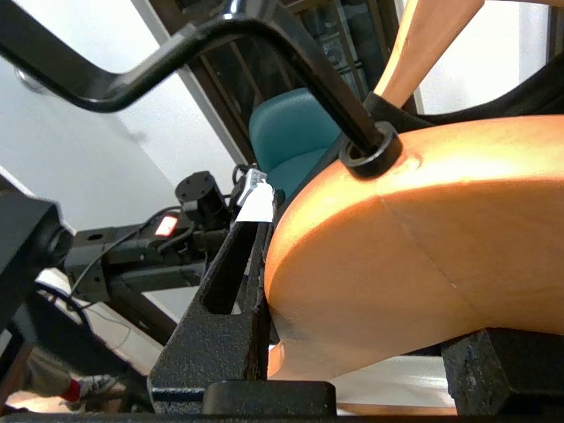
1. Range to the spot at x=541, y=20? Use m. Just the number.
1.23
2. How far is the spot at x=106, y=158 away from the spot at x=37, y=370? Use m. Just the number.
0.87
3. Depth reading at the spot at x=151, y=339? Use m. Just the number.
1.59
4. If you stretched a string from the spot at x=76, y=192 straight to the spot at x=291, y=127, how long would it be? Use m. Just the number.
0.79
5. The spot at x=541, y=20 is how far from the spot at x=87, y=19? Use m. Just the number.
1.56
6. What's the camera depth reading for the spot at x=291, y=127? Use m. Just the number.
1.53
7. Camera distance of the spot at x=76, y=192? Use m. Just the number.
1.29
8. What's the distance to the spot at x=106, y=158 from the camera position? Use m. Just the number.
1.46
